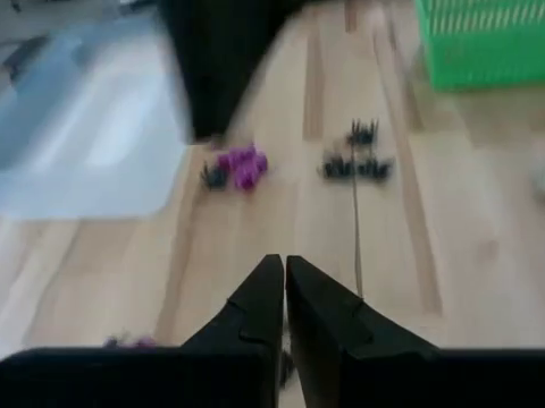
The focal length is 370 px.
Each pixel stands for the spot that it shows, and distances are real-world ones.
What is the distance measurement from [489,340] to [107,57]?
1.635ft

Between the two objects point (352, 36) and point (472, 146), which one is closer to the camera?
point (472, 146)

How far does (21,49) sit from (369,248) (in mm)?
3610

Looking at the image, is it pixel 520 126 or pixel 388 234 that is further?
pixel 520 126

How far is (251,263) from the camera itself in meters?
0.252

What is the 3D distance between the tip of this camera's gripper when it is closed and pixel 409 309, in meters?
0.135

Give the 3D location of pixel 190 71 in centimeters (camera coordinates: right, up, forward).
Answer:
(-3.4, 5.4, 14.9)

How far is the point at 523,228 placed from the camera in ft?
0.772

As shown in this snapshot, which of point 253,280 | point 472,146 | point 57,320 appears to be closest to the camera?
point 253,280

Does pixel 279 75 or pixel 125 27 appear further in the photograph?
pixel 125 27

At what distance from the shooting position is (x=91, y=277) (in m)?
0.267

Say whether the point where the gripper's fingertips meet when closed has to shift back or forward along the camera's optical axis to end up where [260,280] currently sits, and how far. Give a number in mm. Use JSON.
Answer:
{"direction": "back", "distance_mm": 24}

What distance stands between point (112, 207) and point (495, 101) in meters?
0.326

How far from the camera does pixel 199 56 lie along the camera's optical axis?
0.476 ft

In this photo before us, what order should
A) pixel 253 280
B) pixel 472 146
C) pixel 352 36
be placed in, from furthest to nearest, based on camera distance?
pixel 352 36 → pixel 472 146 → pixel 253 280

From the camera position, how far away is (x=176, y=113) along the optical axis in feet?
1.246

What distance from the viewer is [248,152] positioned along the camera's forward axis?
12.17 inches

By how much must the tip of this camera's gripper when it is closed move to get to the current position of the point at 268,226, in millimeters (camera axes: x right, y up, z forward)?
(-7, 4, 160)

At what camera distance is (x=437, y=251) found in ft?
0.772

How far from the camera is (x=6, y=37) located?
3.091 m

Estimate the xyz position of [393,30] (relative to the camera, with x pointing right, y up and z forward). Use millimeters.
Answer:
(132, 192, 412)

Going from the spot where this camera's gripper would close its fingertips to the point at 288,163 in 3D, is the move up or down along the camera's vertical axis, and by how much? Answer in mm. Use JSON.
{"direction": "up", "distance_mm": 53}

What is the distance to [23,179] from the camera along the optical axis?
0.265 meters

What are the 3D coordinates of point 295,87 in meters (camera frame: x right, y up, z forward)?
(0.023, 0.118, 0.375)

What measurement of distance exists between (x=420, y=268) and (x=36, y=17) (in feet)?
13.632

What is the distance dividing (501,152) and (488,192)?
0.041 metres

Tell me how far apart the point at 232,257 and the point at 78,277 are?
120 mm
